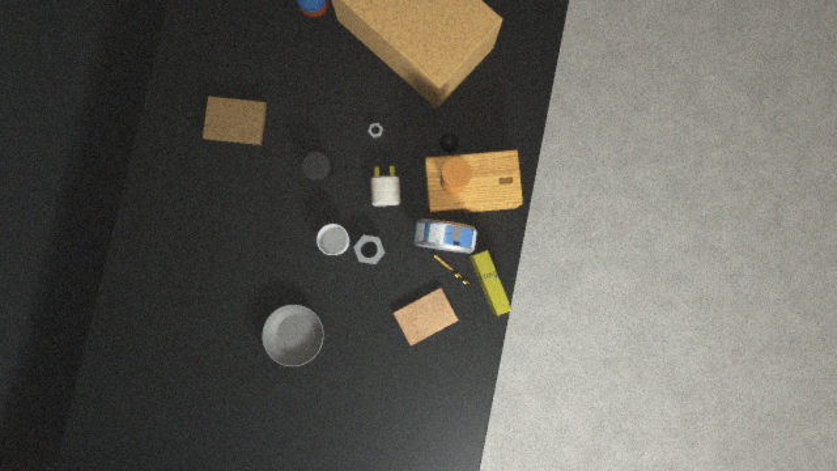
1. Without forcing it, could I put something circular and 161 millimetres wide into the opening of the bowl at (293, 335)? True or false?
false
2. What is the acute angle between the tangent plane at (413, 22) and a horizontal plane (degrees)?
0
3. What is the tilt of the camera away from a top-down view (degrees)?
4
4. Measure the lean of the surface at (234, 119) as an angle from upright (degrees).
90
